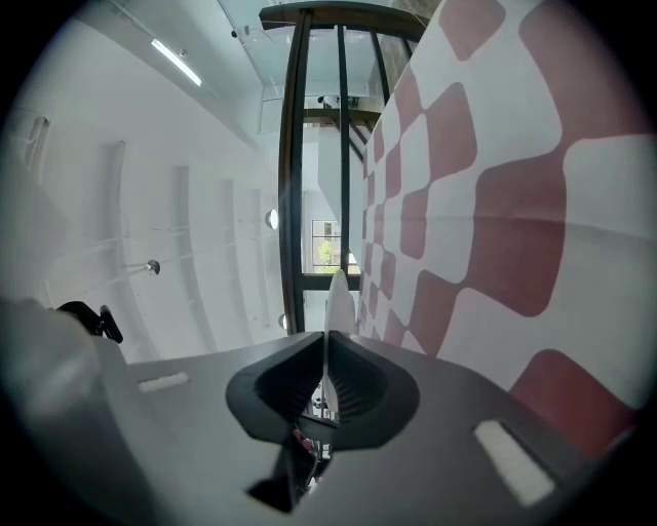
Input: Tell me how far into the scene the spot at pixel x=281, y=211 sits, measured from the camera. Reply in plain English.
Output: It's roughly 56.6 cm from the lens.
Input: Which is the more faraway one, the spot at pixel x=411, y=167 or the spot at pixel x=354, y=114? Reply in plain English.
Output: The spot at pixel x=354, y=114.
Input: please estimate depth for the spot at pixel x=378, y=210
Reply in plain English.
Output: It's 34.3 cm away.
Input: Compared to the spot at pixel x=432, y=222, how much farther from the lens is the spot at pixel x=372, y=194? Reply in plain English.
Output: Just about 23.8 cm.
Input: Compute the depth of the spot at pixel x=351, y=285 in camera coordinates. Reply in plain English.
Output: I'd say 62.7 cm.
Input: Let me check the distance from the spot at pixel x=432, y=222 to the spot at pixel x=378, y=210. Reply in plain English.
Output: Best guess: 20.7 cm.
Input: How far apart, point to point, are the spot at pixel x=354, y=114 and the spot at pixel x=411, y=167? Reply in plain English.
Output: About 251.3 cm, straight-line.
